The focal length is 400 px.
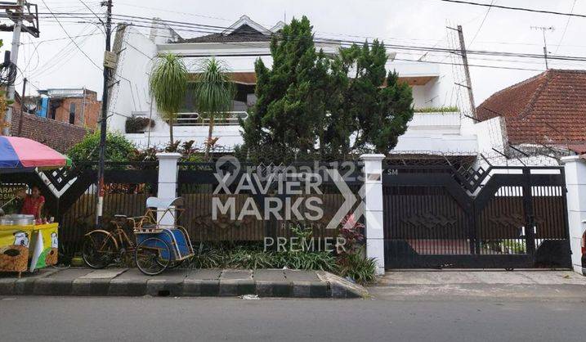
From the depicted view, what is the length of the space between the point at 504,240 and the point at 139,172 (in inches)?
297

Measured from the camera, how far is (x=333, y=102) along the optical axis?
9140 mm

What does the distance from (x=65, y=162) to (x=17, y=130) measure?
9.50 metres

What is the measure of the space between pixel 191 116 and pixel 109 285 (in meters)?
10.1

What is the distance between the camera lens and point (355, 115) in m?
9.47

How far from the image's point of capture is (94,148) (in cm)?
1050

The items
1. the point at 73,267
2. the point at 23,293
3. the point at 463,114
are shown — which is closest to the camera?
the point at 23,293

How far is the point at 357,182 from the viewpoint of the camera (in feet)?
26.4

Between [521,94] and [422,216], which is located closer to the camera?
[422,216]

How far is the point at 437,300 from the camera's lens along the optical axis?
6201 millimetres

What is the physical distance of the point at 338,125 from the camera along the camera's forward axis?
907cm

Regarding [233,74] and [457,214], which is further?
[233,74]

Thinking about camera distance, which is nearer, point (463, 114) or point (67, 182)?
point (67, 182)

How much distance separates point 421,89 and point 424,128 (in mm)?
3952

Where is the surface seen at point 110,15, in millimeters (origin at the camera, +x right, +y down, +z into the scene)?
(-3731, -3171, 8137)

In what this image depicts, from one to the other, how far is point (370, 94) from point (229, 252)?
4817 millimetres

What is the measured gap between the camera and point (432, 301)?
6123mm

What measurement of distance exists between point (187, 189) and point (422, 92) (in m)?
13.0

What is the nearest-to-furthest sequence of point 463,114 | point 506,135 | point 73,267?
1. point 73,267
2. point 506,135
3. point 463,114

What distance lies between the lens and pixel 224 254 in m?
7.79

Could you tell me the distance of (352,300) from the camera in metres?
6.19

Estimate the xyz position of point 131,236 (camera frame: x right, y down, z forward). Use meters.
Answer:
(-3.19, 1.30, 7.84)

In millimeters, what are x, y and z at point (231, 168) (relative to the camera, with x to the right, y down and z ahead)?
(-1253, -59, 8118)
